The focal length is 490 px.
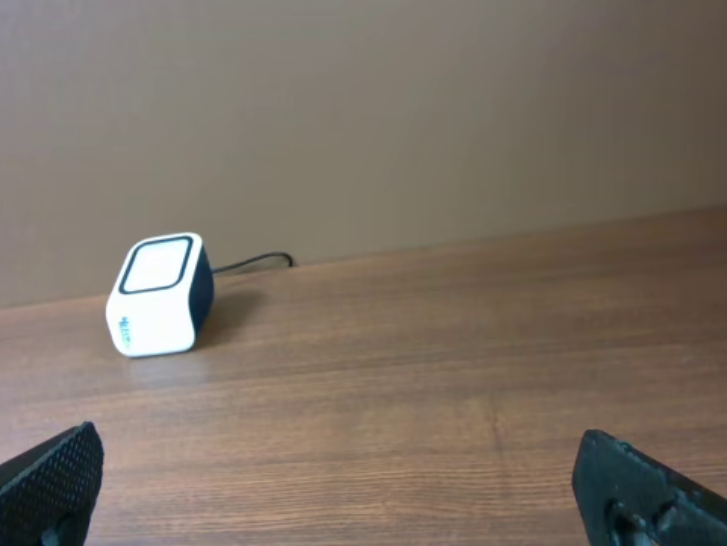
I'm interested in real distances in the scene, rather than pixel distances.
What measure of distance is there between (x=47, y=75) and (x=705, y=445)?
27.66 inches

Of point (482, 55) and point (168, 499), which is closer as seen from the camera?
point (168, 499)

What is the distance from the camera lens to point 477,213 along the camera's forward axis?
0.616 metres

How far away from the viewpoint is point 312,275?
2.008 feet

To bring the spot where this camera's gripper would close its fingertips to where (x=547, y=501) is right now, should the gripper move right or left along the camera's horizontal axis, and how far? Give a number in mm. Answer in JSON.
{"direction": "right", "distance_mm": 111}

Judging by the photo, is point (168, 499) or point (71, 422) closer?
point (168, 499)

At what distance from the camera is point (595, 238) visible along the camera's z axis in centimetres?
58.0

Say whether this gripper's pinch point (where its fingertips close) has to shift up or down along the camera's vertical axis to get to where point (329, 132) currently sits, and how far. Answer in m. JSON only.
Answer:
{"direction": "up", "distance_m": 0.198}

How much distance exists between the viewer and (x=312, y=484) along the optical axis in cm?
32.2

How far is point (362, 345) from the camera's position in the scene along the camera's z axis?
0.460m

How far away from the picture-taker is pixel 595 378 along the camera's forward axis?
0.372 m

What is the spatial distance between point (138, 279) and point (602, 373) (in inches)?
17.31

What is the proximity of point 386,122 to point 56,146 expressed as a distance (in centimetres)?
40.4

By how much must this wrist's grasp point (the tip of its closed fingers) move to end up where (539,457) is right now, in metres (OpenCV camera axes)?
(0.116, 0.082, 0.221)

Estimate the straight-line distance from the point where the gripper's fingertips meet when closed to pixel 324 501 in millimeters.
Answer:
240

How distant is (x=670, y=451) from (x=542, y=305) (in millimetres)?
185

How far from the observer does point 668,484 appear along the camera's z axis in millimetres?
72

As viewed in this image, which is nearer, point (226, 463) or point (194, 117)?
point (226, 463)

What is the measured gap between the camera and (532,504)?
0.939ft

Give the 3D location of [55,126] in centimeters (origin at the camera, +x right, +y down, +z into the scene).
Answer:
(-37.2, -17.7, 57.0)

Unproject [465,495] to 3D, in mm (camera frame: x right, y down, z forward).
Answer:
(61, 134, 298)

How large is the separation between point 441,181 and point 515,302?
0.613 ft

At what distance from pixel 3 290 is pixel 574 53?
79.7cm

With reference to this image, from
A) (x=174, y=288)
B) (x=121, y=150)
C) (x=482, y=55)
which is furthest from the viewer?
(x=121, y=150)

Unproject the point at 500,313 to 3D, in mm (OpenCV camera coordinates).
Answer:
(129, 38, 473)

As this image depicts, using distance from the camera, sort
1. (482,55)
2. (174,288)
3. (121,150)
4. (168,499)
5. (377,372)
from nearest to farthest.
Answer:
1. (168,499)
2. (377,372)
3. (174,288)
4. (482,55)
5. (121,150)

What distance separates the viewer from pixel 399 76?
545 mm
